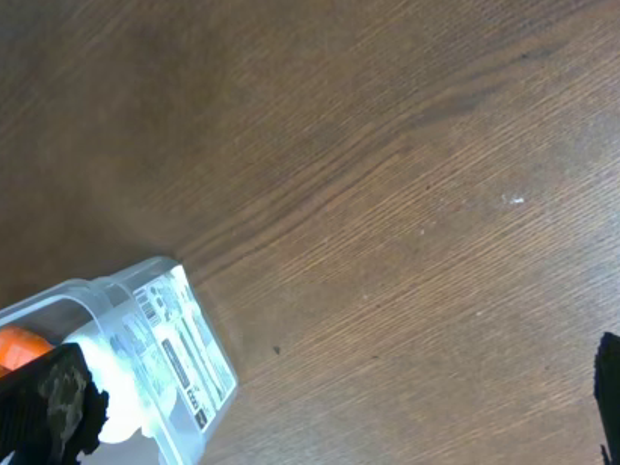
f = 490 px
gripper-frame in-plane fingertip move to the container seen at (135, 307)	106 millimeters left, then 101 millimeters down
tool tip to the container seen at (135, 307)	208 millimeters
